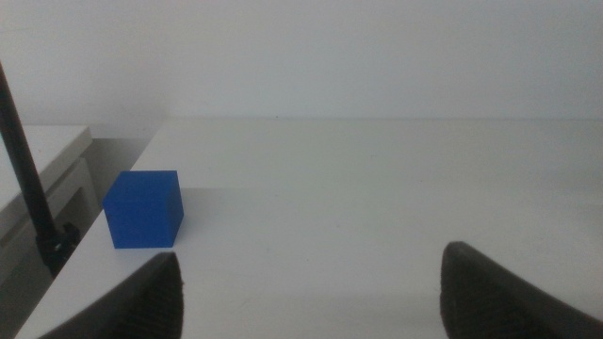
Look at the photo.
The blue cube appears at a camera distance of 36.0cm.
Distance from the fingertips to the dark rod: 42.1cm.
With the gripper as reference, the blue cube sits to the left.
